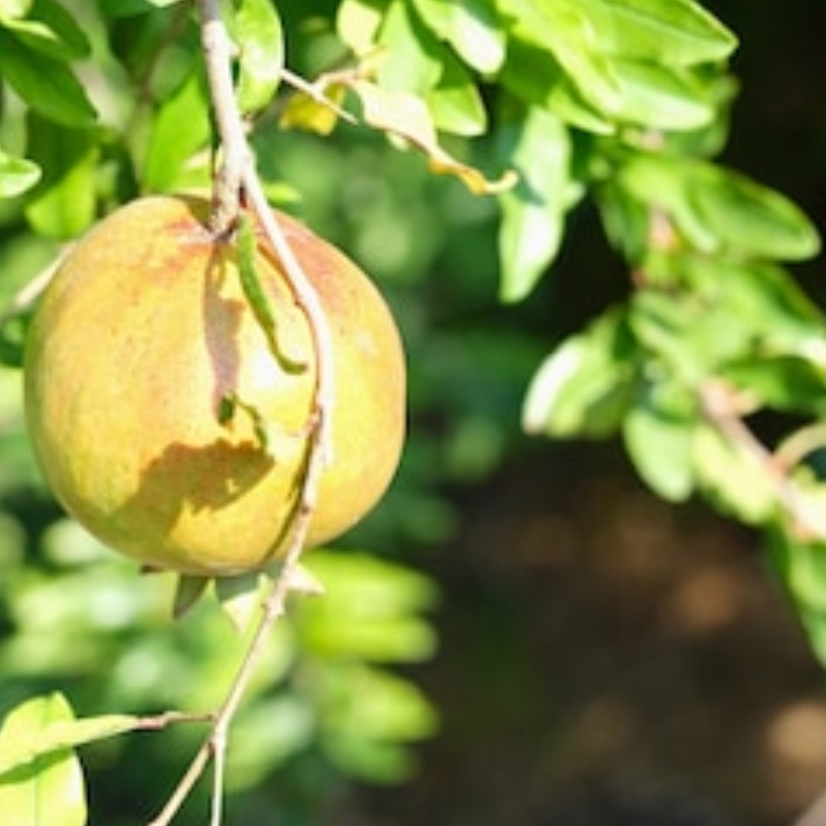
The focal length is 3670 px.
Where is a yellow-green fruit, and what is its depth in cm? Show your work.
Pixel: (206, 390)
Edge pixels: (36, 314), (393, 473)
Apparent span = √((393 - 36)² + (473 - 314)²) = 391 px
Physical span ≈ 7.2 cm
Distance = focal length × physical span / apparent span = 3670 × 7.2 / 391 = 67.6 cm
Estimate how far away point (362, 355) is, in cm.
68.7
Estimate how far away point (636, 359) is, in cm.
98.0
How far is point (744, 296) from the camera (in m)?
0.966
